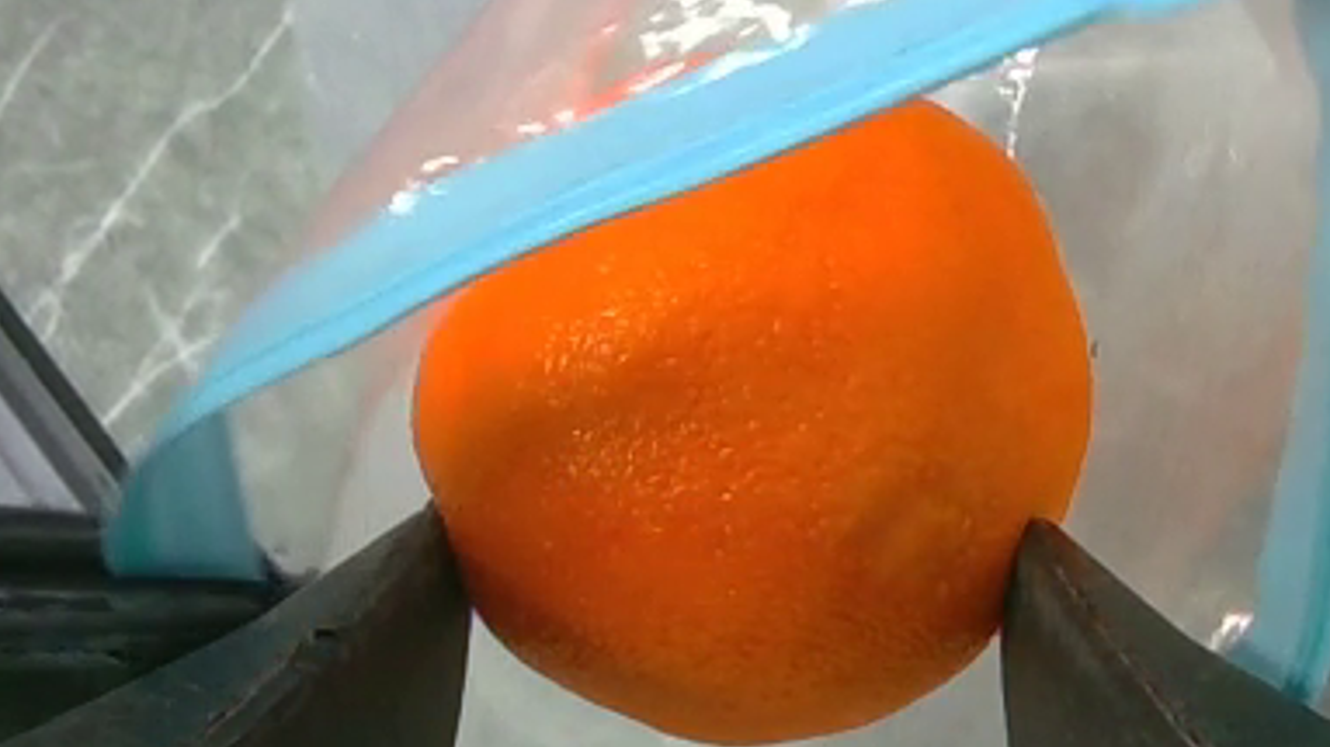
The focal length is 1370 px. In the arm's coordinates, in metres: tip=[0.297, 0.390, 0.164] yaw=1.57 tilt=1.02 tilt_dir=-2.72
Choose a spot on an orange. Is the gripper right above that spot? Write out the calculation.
Orange: pixel (741, 436)
Spot straight below the gripper: (731, 547)
Error right in the picture ≈ 0.016 m
Error up in the picture ≈ 0.013 m
Picture right, in the arm's axes = (cos(yaw), sin(yaw)) = (cos(1.57), sin(1.57)) = (0.001, 1.000)
Picture up, in the arm's axes = (-sin(yaw), cos(yaw)) = (-1.000, 0.001)
Move = error right * picture right + error up * picture up = 0.016 * (0.001, 1.000) + 0.013 * (-1.000, 0.001) = (-0.013, 0.016) m
Goal = tip + move = (0.297, 0.390) + (-0.013, 0.016) = (0.284, 0.406) m
Distance to move = sqrt((-0.013)^2 + 0.016^2) = 0.021 m
Lined up (within 0.02 m)? 0.021 >= 0.02, so no
